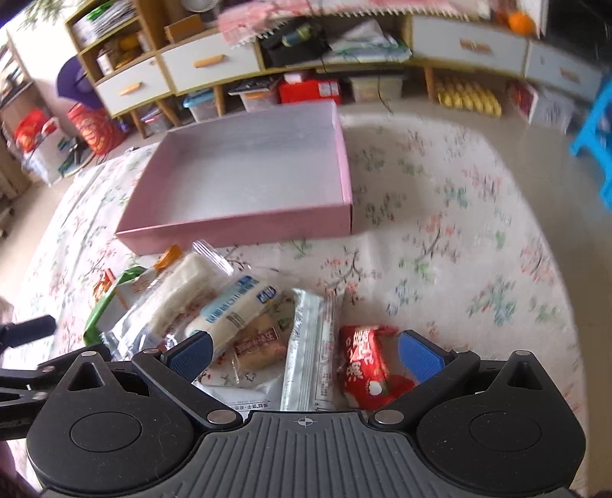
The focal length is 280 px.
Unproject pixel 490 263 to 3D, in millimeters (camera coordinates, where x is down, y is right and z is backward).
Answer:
(-1, 176, -232)

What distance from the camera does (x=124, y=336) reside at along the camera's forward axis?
0.195 m

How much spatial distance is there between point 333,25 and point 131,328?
1103 millimetres

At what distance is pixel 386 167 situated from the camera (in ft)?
1.042

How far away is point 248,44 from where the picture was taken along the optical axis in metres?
0.775

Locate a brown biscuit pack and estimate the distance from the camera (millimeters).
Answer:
[260,347], 208 millimeters

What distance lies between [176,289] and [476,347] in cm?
24.6

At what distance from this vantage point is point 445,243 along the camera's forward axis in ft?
0.827

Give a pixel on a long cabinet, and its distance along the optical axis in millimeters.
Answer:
(344, 50), 785 millimeters

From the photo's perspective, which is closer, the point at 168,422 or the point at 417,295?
the point at 168,422

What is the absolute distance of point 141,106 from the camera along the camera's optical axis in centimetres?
102.5

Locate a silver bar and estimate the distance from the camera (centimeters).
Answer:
(312, 345), 18.8 centimeters

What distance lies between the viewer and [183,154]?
1.289 ft

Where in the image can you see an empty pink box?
(245, 230)

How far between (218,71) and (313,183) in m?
0.911

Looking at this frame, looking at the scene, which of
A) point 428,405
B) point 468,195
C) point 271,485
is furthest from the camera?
point 468,195

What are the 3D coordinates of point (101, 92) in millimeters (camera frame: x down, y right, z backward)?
(-778, -927, -864)

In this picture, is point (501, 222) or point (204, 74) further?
point (204, 74)

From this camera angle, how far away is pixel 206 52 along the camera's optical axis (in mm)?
788

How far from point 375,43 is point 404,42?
12.3cm

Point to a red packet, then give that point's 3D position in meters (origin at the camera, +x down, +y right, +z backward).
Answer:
(363, 364), at (0.067, 0.038, -0.181)

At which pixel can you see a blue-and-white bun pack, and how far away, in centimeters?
[230,310], 20.8 centimeters

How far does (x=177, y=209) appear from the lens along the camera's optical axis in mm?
330
